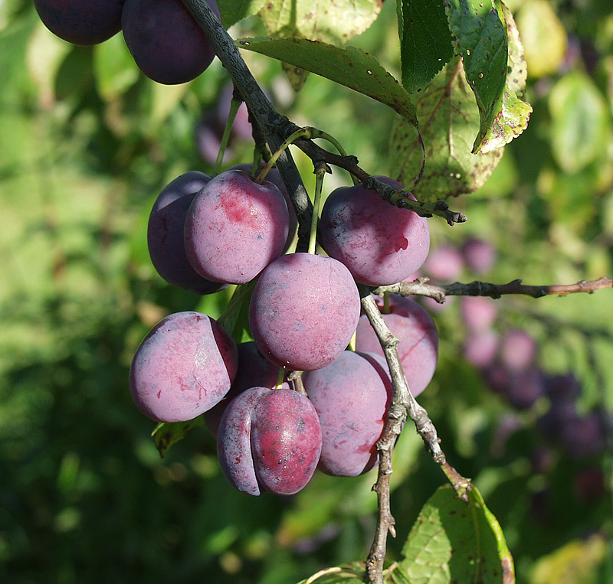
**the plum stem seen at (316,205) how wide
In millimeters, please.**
2 millimetres

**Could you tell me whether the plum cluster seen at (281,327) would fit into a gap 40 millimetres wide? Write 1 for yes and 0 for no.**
0

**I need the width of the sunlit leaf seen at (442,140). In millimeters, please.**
41 millimetres

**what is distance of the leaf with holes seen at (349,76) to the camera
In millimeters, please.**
284 millimetres

